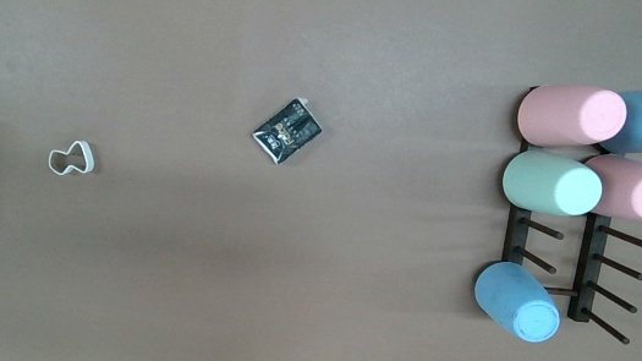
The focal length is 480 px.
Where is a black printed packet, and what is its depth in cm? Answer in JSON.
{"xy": [291, 127], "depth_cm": 61.7}
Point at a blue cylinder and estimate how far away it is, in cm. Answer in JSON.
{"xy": [509, 293], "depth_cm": 56.6}
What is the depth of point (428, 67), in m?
0.618
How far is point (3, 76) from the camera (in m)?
0.627
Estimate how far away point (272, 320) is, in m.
0.679
